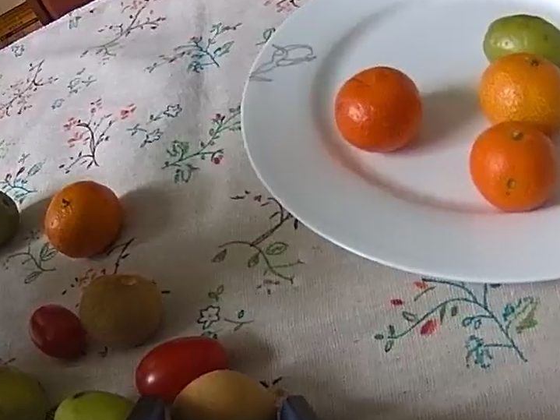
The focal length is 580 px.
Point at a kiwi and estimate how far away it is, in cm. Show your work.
Pixel: (122, 306)
Endpoints: (79, 311), (162, 311)
Span in pixels = 162 - 79 = 83 px
True span ≈ 3.0 cm
Depth = focal length · true span / span in pixels = 580 · 3.0 / 83 = 21.0 cm
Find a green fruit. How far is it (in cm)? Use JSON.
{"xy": [520, 32], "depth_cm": 18.8}
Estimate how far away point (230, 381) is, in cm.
14.3
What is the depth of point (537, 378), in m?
0.15
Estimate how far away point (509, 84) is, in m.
0.17
